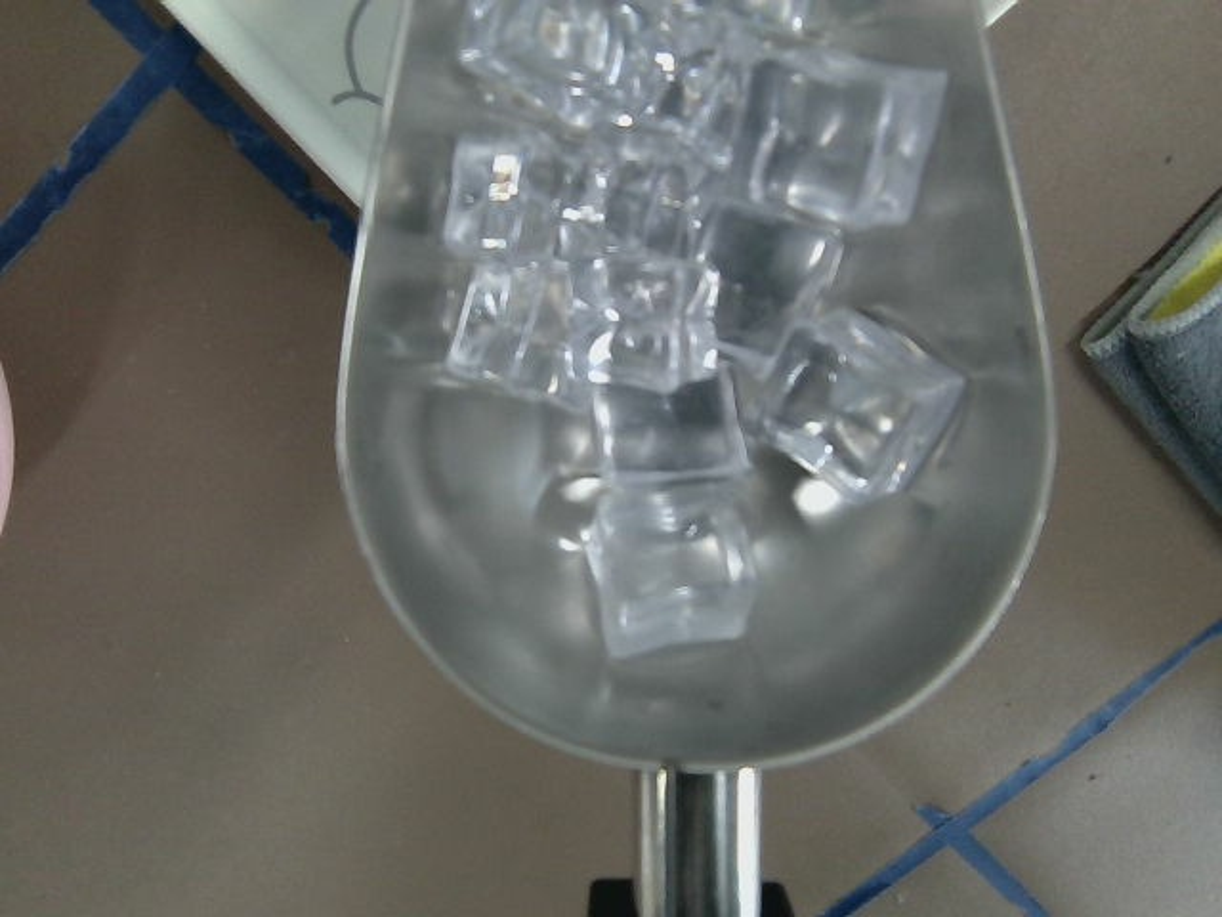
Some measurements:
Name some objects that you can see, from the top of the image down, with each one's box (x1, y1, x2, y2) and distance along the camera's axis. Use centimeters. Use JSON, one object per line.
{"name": "white tray", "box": [162, 0, 403, 203], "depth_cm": 25.5}
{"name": "gray cloth", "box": [1083, 197, 1222, 514], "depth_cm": 28.5}
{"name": "clear ice cube", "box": [586, 485, 756, 659], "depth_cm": 12.8}

